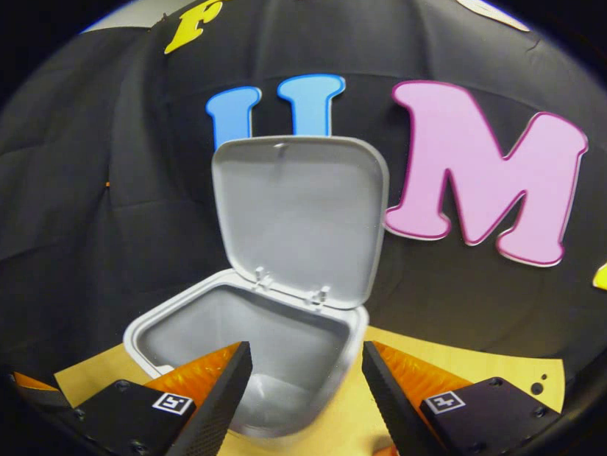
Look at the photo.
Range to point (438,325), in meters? Its depth is about 0.443 meters.
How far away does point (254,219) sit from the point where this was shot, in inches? Depth: 10.5 inches.
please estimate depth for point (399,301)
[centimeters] It's 47.3 centimeters away.
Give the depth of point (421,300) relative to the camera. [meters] Roughly 0.440 meters from the viewpoint.
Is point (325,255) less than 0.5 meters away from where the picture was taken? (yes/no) Yes.
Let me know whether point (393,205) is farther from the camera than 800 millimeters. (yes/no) No.
